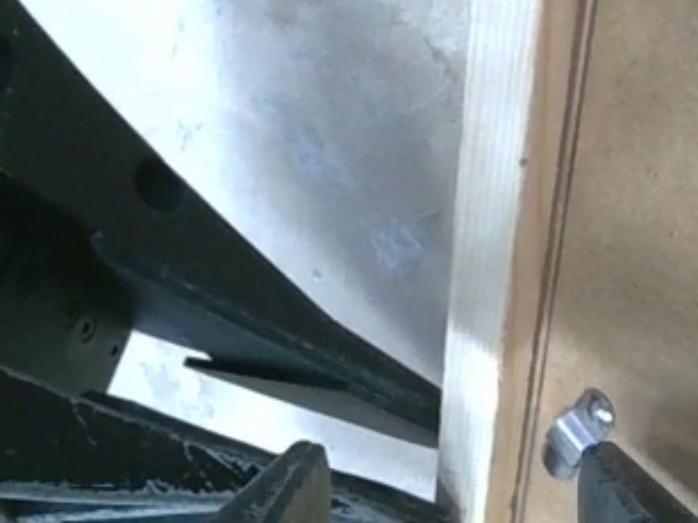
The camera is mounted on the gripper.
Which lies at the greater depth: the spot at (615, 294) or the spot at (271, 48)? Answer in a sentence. The spot at (271, 48) is further.
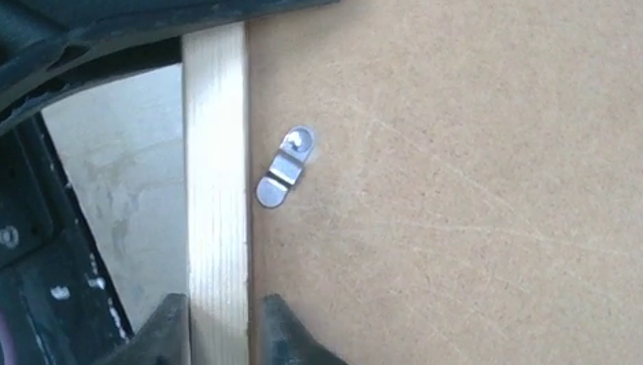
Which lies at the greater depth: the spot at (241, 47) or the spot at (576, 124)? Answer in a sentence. The spot at (576, 124) is further.
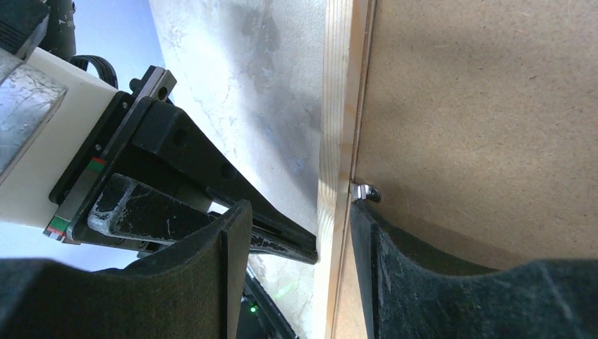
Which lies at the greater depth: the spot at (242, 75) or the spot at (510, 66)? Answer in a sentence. The spot at (242, 75) is further.
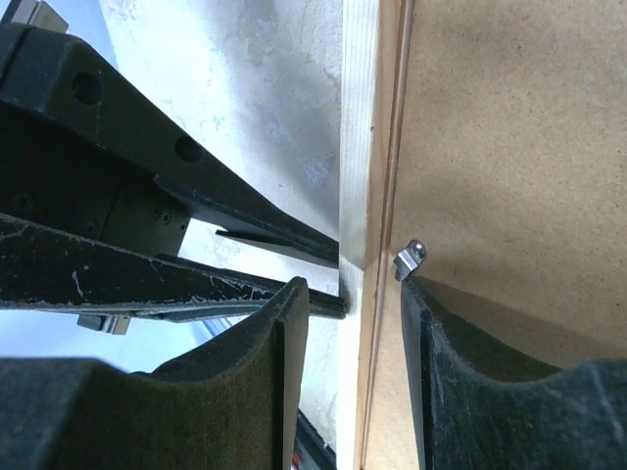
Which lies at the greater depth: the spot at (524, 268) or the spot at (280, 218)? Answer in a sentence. The spot at (280, 218) is further.
